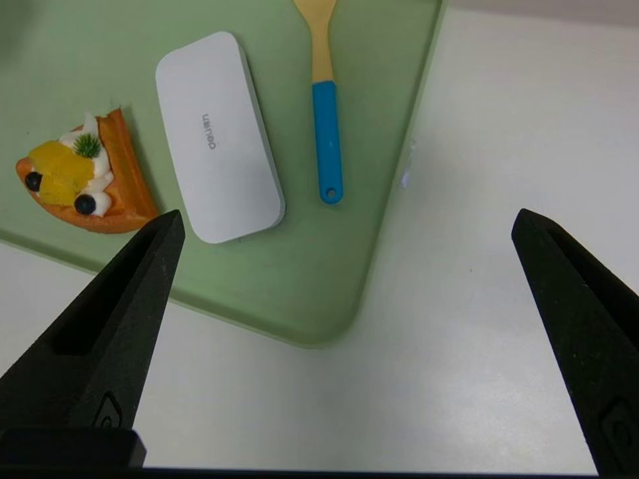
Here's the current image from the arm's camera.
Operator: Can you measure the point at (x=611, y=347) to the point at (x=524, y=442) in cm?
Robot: 21.2 centimetres
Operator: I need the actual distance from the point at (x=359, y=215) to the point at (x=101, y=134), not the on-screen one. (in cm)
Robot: 17.7 centimetres
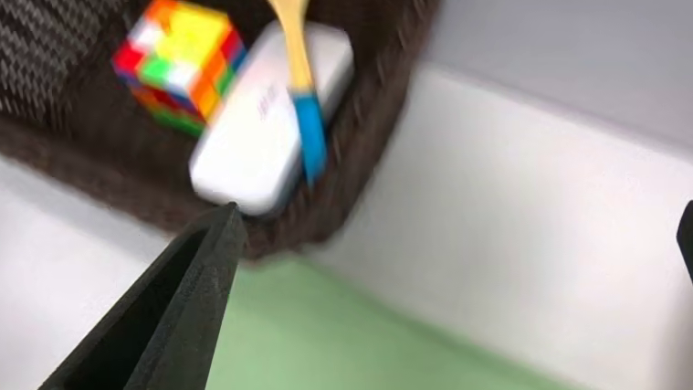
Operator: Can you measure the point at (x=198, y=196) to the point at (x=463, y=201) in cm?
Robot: 17.4 centimetres
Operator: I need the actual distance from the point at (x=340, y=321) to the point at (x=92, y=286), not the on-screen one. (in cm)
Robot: 16.9 centimetres
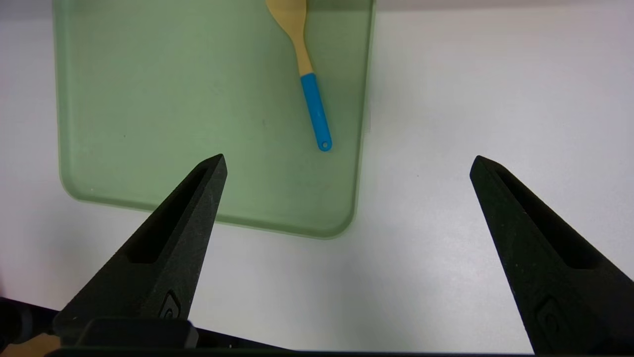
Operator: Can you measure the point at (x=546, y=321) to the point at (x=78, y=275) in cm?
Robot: 53.5 centimetres
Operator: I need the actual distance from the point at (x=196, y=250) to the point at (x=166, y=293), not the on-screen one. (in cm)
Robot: 2.0 centimetres
